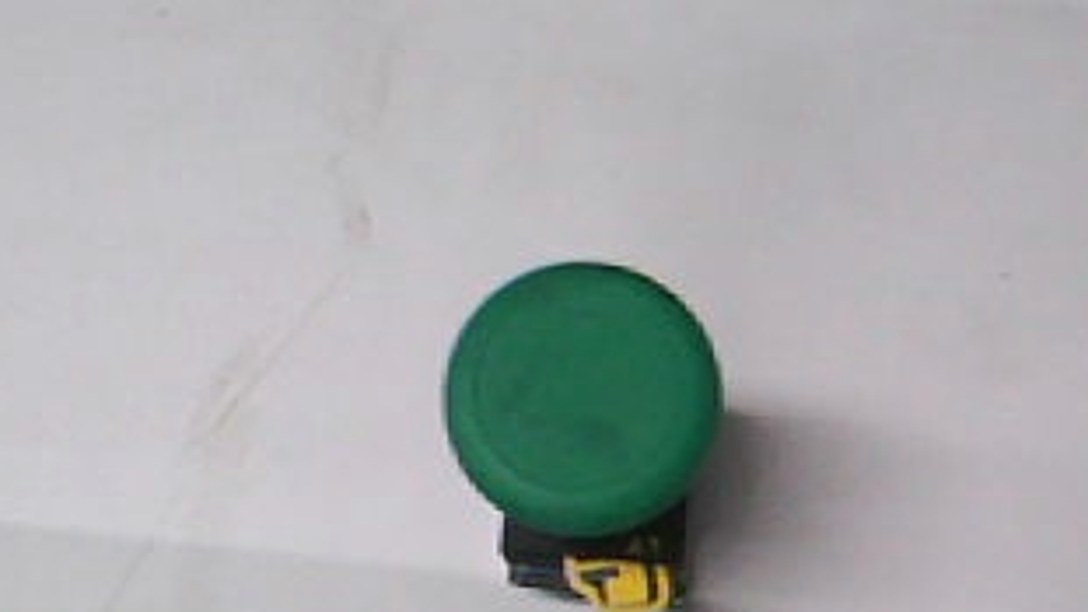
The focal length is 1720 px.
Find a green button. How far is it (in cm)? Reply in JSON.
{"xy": [578, 386], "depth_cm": 23.3}
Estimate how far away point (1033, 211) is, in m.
0.322
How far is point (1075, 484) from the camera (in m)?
0.305
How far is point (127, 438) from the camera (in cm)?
31.1
